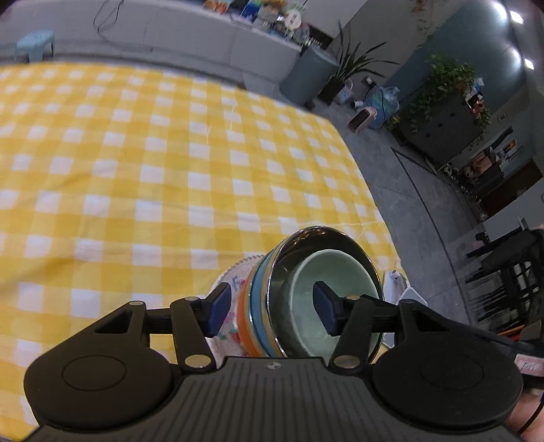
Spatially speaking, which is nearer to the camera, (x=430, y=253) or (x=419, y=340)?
(x=419, y=340)

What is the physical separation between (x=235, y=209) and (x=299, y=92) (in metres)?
1.48

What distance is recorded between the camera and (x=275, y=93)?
1.51 m

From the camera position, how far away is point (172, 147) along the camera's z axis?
327 millimetres

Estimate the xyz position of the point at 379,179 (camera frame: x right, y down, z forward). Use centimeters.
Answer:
(73.8, -33.7, 164.4)

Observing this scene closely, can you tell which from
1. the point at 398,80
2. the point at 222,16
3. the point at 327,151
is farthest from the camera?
the point at 398,80

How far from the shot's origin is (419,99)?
2.13m

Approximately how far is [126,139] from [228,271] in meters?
0.23

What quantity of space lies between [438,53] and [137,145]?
8.937 feet

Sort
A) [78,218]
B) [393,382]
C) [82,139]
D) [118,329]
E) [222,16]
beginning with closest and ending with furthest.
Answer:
[393,382] → [118,329] → [78,218] → [82,139] → [222,16]

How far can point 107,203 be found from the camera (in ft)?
0.79

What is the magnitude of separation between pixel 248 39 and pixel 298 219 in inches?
57.92

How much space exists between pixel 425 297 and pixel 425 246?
442mm

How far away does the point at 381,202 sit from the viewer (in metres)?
1.47

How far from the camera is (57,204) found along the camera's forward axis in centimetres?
20.4

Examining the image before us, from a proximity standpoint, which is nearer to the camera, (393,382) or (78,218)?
(393,382)

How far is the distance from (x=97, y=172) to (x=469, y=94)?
3511mm

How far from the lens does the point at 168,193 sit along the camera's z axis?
29.0 centimetres

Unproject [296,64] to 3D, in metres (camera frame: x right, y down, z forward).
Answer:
(0.150, -1.083, 1.434)

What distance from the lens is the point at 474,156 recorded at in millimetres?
3400

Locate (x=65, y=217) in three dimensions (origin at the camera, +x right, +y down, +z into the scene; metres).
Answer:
(-0.223, -0.010, 0.204)

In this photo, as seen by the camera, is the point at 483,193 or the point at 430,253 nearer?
the point at 430,253

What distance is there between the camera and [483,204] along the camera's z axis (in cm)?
346.5
